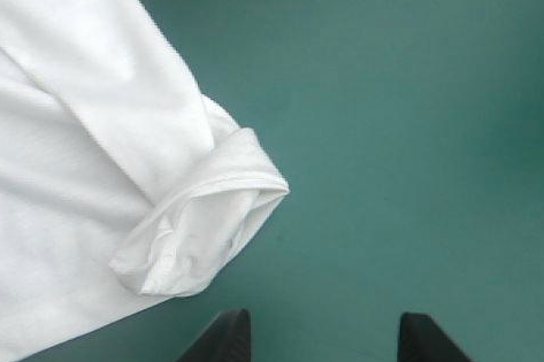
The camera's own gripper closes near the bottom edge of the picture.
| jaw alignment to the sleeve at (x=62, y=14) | left by 12.4 cm; up by 6.1 cm |
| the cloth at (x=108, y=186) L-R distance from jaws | left by 10.2 cm |
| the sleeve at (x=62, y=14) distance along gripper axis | 18.6 cm |
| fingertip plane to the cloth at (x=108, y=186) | 15.4 cm |
